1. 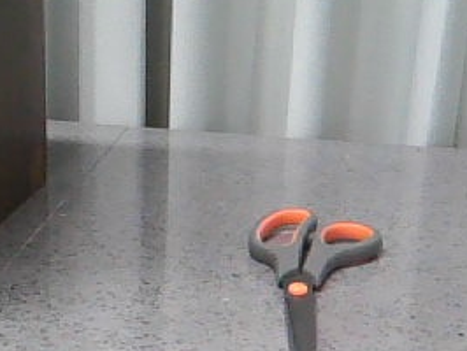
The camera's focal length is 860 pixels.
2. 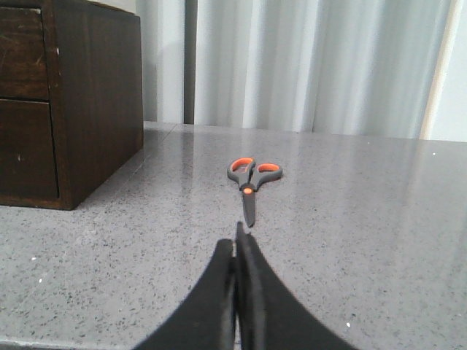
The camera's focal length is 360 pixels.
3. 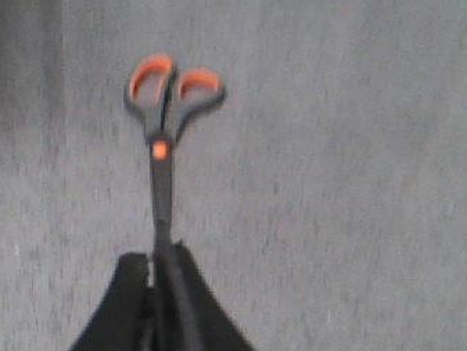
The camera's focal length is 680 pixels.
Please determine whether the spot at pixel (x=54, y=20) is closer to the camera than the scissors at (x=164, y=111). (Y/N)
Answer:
N
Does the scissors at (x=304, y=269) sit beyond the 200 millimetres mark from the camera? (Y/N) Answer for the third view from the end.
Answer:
Y
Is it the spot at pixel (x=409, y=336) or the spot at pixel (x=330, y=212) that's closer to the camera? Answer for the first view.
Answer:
spot at pixel (x=409, y=336)
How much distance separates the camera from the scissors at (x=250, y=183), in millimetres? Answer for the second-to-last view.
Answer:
458
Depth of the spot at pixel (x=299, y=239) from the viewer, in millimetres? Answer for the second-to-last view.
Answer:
350
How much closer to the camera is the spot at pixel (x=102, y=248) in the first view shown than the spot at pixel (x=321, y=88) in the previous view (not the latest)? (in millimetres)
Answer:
274
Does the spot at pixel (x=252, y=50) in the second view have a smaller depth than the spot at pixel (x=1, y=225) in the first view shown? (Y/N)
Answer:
N
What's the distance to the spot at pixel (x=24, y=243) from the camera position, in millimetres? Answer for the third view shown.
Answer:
398
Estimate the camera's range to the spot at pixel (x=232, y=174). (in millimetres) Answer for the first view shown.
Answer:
671
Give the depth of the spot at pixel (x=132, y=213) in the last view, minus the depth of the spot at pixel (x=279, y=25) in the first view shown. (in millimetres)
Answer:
-344
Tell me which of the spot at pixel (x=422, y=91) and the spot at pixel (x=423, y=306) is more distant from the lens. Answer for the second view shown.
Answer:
spot at pixel (x=422, y=91)
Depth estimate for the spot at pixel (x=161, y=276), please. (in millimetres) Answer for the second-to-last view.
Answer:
283
